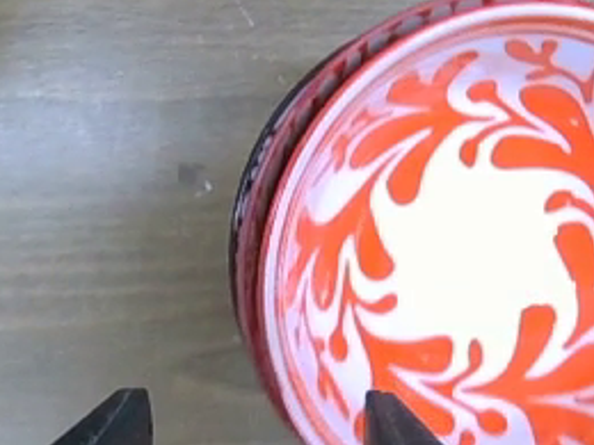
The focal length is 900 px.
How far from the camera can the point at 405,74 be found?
0.186 meters

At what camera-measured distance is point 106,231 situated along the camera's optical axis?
0.863ft

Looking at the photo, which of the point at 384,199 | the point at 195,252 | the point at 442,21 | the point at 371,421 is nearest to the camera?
the point at 371,421

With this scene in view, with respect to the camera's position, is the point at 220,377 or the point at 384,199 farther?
the point at 220,377

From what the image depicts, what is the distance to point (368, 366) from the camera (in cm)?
22.0

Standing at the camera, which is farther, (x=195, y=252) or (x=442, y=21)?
(x=195, y=252)

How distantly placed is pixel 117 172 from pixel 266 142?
85 millimetres

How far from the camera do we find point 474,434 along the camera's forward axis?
0.219 m

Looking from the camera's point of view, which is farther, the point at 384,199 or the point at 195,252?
the point at 195,252

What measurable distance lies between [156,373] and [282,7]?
0.114 meters

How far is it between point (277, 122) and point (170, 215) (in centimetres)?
8.3

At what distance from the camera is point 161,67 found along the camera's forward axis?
0.864 feet

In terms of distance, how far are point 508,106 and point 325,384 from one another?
8.0 cm

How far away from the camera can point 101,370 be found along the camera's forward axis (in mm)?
265

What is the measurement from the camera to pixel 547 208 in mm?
230

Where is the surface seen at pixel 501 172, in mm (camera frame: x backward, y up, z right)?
(-227, 12, 51)

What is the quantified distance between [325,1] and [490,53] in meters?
0.087

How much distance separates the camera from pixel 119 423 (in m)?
0.123

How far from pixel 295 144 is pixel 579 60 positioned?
0.066 meters

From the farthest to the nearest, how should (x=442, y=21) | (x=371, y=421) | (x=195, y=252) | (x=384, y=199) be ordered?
(x=195, y=252) > (x=384, y=199) > (x=442, y=21) > (x=371, y=421)

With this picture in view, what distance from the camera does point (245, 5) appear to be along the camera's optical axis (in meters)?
0.266

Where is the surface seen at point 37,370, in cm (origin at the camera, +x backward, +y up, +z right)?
(-26.2, -4.4, -7.7)

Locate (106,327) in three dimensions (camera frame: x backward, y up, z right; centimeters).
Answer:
(-26.4, -3.1, -5.7)
